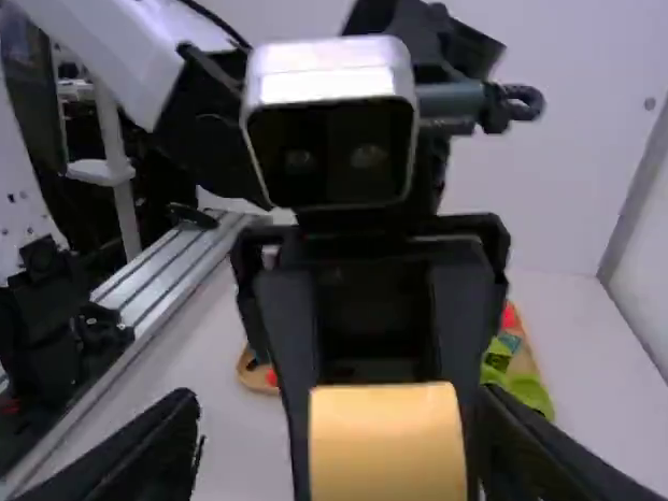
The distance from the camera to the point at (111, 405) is 47.2 cm.
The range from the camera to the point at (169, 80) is 20.7 cm.
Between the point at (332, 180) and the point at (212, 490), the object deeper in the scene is the point at (212, 490).
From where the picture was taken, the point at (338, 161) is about 11.4 cm away.
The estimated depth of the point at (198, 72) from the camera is 20.1 cm.
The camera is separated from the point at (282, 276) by 13.5 cm.
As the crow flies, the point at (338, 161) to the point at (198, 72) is 12.5 cm.
